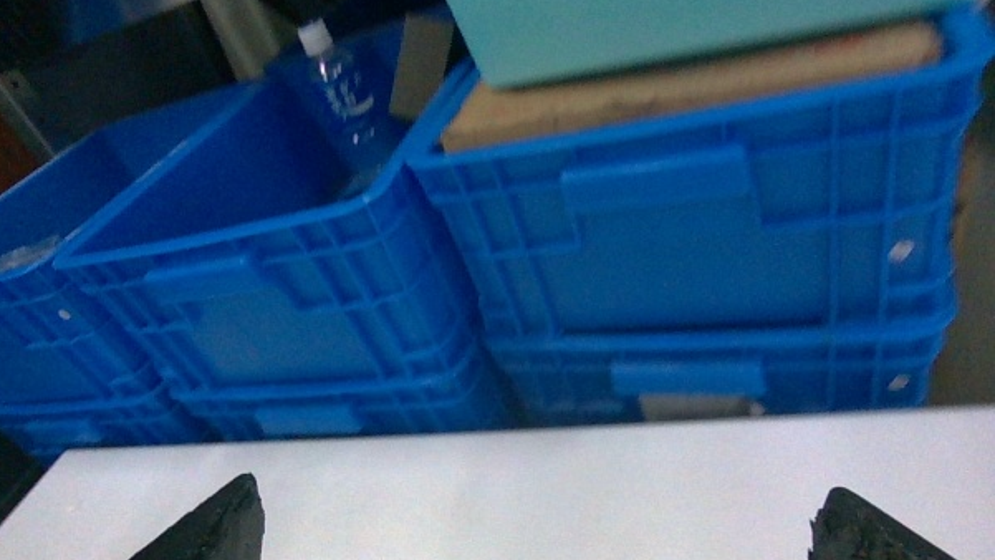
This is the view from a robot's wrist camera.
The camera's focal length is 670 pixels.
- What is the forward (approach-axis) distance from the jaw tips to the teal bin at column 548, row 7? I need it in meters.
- 0.394m
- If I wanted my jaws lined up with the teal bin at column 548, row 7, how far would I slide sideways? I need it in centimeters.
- Right: 3.2cm
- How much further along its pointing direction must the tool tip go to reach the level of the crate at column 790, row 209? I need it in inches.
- 11.4in
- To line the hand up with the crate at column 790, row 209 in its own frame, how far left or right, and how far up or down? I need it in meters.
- Right: 0.165m / down: 0.048m
